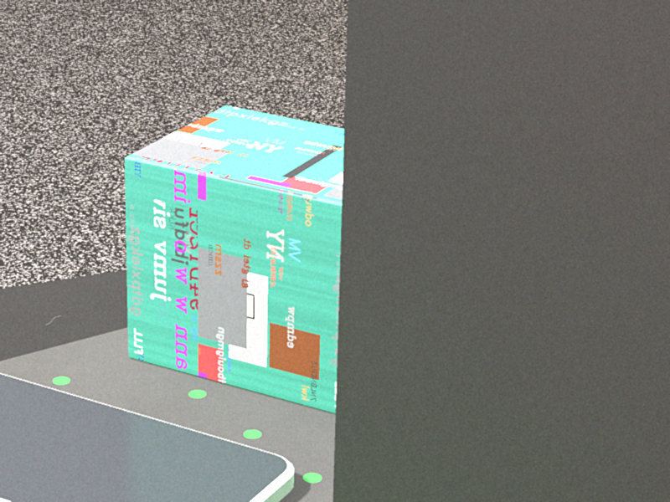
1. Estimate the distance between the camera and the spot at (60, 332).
67.5 centimetres.
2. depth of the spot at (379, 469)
39.7 centimetres.
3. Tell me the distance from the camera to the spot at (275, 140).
64.5 centimetres.
